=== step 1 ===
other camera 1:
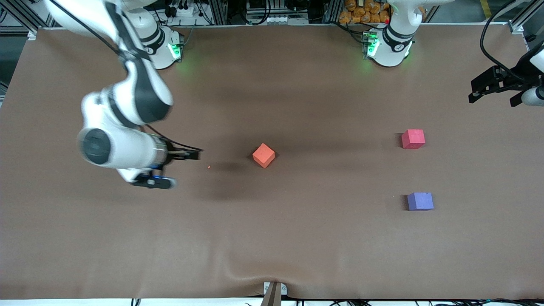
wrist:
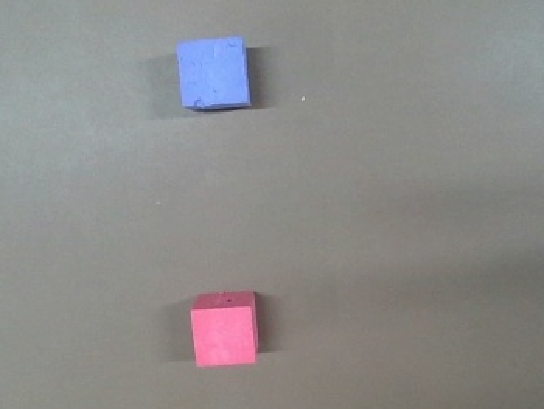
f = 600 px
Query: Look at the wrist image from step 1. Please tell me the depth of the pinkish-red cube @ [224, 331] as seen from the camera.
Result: 23.1 in
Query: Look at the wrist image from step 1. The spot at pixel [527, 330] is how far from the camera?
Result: 25.2 in
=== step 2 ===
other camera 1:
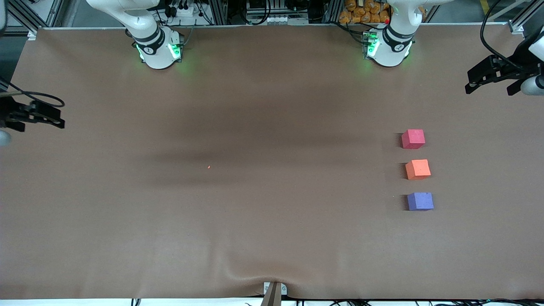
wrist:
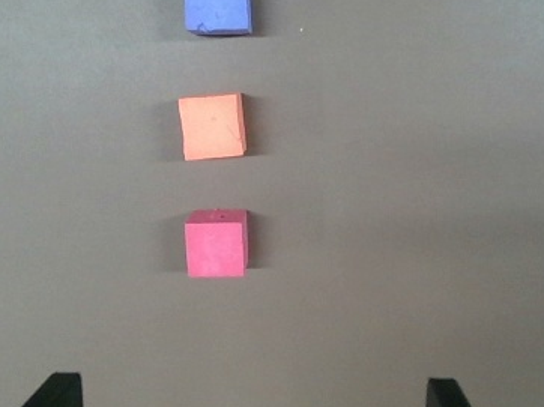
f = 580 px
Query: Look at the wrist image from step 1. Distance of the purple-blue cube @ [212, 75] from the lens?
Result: 22.1 in
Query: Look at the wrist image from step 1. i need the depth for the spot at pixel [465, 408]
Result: 25.6 in
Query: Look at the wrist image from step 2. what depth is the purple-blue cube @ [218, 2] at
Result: 22.1 in
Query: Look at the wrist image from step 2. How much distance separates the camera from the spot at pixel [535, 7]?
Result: 23.8 in
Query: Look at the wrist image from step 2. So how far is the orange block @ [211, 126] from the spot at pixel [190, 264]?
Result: 5.8 in
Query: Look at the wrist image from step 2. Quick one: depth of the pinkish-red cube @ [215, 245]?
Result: 24.1 in
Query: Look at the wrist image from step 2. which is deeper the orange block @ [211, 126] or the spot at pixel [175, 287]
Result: The spot at pixel [175, 287]
